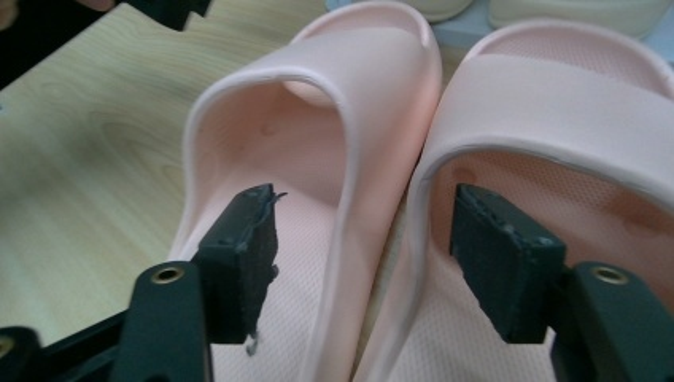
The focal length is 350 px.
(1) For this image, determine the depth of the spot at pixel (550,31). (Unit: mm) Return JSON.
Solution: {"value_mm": 171}
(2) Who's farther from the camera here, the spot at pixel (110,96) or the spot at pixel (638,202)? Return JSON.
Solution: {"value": "spot at pixel (110,96)"}
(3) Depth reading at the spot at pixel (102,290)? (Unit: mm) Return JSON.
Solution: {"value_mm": 189}
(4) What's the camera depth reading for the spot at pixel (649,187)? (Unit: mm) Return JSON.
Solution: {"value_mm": 66}
